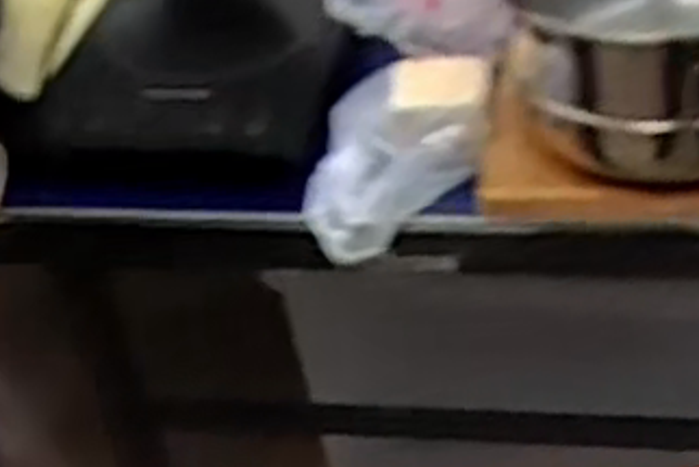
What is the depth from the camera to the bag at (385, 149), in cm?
114.7
